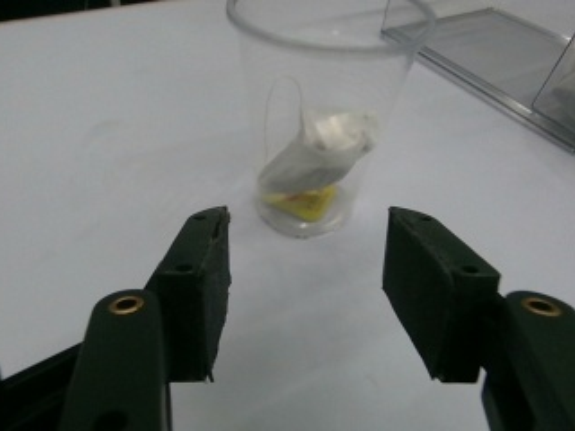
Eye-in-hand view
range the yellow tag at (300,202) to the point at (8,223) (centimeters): 14.2
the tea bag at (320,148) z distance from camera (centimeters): 14.7
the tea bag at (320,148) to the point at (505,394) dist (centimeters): 10.1
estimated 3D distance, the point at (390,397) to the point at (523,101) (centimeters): 23.9
